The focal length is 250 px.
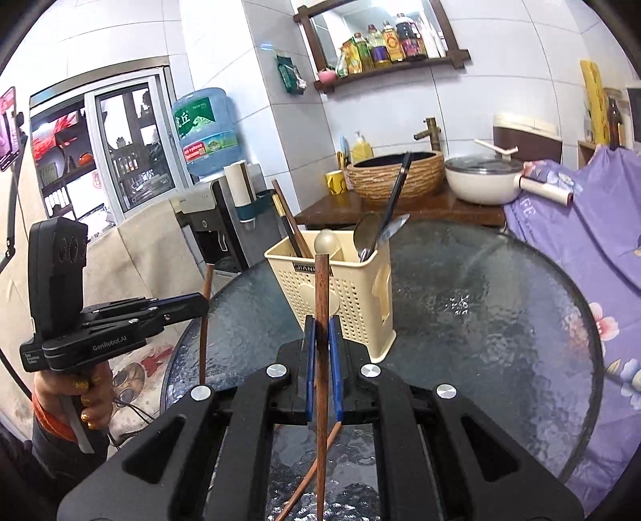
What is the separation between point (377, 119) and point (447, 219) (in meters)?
0.680

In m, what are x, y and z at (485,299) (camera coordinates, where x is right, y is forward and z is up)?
(0.268, 0.332, -0.067)

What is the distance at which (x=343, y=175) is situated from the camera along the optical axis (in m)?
1.151

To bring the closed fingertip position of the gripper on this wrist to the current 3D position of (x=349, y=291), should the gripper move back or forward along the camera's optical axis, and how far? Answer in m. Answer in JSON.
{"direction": "forward", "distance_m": 0.124}

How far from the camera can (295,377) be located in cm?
7.7

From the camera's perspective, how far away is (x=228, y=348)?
39.7cm

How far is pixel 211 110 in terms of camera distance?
2.674 feet

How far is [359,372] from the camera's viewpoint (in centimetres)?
7.7

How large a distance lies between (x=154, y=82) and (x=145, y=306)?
1.346 meters

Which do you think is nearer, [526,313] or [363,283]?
[363,283]

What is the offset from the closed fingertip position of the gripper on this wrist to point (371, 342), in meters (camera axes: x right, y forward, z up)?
(0.061, 0.156, -0.066)

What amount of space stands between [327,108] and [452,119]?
0.643 meters

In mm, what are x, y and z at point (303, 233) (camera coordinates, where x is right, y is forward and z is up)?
(-23, 345, 36)

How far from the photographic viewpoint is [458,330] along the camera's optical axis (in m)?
0.302

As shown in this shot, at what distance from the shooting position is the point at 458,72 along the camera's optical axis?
716 mm

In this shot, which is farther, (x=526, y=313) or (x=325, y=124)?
(x=325, y=124)

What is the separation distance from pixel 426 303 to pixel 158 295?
1137mm

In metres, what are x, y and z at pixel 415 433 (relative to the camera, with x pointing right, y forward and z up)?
(0.024, 0.048, -0.044)

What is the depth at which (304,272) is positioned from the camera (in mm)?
277

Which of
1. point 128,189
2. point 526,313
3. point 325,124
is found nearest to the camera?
point 526,313

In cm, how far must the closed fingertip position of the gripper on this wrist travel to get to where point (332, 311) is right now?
16.2

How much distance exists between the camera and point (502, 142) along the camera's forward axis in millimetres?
637

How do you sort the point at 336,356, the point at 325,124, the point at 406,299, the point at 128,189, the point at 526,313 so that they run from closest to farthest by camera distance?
the point at 336,356 → the point at 526,313 → the point at 406,299 → the point at 128,189 → the point at 325,124

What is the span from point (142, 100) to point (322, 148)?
3.340 ft

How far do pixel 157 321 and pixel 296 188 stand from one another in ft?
3.118

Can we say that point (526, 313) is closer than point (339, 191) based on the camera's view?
Yes

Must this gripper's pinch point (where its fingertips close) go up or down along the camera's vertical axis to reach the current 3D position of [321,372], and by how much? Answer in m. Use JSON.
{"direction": "down", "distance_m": 0.021}
